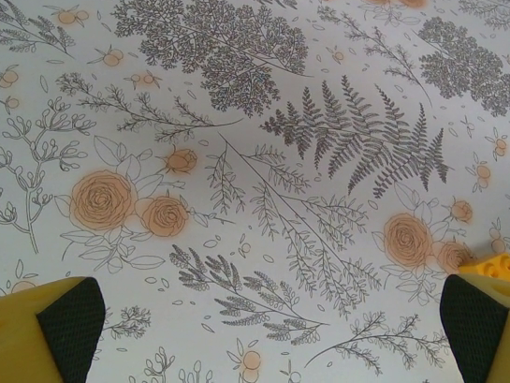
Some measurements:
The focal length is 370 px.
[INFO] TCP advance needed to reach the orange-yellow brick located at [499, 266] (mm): 129
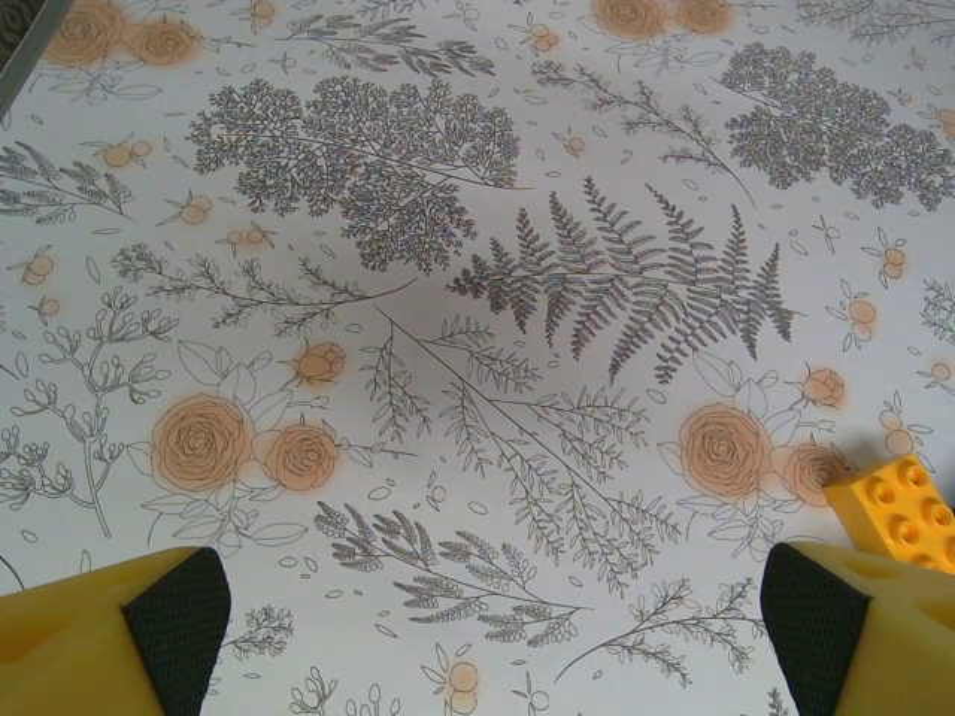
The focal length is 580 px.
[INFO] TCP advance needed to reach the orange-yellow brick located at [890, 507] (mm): 106
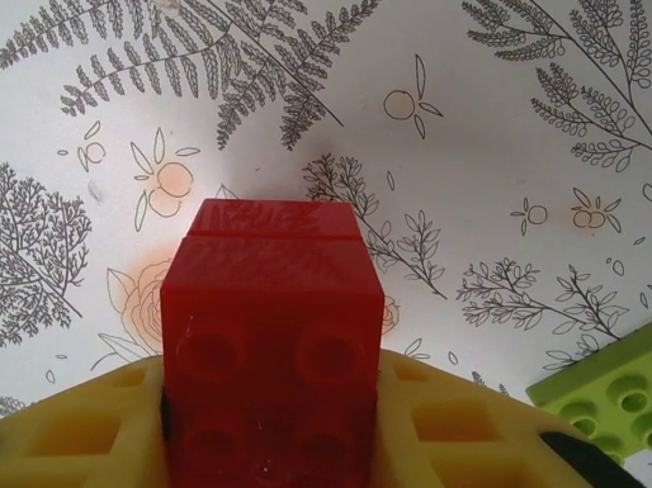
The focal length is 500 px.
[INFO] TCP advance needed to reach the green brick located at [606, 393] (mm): 37
